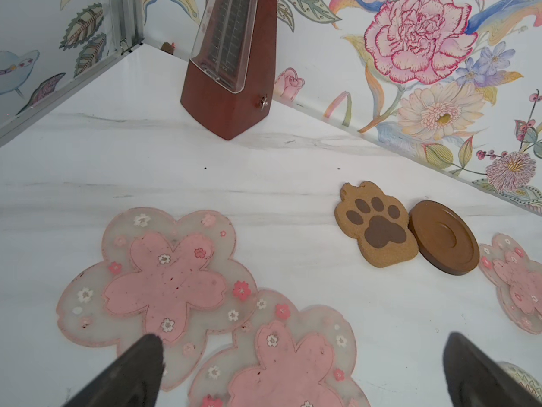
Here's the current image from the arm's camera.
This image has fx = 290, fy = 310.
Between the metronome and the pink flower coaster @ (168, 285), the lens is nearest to the pink flower coaster.
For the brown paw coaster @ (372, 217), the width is 12.4 cm.
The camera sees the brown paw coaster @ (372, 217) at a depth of 39.3 cm.
